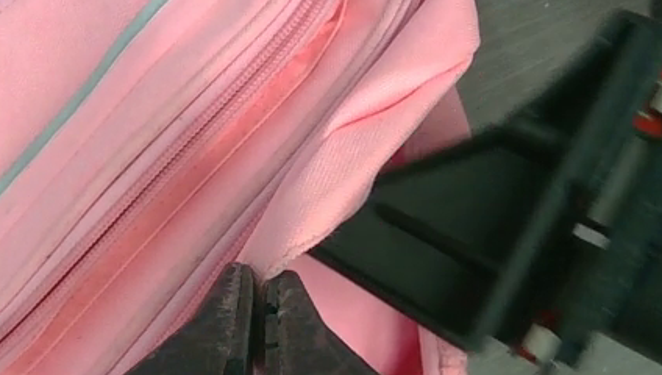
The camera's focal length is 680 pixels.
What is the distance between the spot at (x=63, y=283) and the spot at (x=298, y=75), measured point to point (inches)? 3.7 inches
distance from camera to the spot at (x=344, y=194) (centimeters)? 15.2 centimeters
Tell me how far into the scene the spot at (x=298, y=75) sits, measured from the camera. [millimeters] 198 millimeters
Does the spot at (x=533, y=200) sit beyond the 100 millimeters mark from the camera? Yes
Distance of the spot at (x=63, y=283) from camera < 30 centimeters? Yes
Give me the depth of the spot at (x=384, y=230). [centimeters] 20.8 centimeters
